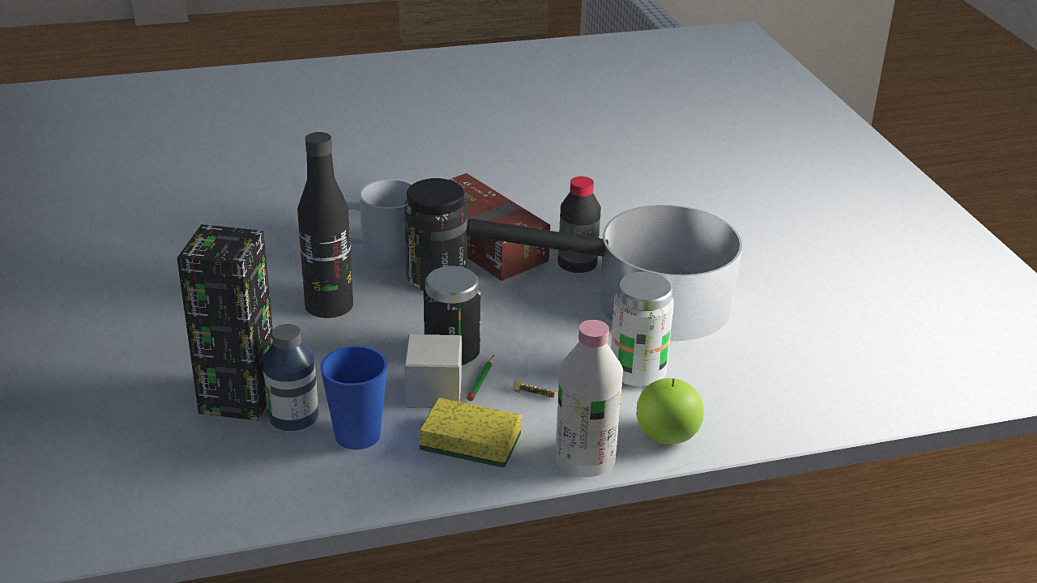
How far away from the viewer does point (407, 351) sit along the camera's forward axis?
1.456 m

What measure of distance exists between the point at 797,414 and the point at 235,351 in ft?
2.045

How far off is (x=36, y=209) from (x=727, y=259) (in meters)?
0.948

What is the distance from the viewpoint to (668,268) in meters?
1.720

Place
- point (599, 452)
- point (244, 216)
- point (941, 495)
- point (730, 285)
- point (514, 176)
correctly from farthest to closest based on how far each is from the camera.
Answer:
point (941, 495), point (514, 176), point (244, 216), point (730, 285), point (599, 452)

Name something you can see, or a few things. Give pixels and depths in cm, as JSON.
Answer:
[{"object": "box", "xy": [227, 318], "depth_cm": 137.0}, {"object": "pencil", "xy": [480, 380], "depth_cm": 150.0}]

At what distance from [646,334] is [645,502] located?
1190mm

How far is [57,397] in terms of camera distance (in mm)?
1467

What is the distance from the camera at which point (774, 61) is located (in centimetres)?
231.3

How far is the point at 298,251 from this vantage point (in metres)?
1.741

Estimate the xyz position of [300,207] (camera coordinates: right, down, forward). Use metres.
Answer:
(-0.256, -0.099, 1.545)

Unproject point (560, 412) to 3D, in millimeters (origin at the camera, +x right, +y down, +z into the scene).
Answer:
(43, 125, 1356)

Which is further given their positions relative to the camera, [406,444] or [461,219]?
[461,219]

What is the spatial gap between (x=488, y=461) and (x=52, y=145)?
981 mm

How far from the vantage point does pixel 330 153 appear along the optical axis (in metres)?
1.514

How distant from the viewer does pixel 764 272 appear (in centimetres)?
172.5

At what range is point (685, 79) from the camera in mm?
2239

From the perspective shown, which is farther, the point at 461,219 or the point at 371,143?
the point at 371,143
